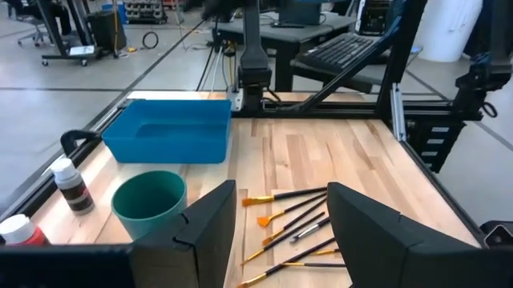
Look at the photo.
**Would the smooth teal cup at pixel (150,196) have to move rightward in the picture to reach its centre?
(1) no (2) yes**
2

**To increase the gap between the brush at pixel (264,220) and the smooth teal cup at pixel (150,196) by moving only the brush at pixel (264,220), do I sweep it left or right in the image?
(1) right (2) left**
1

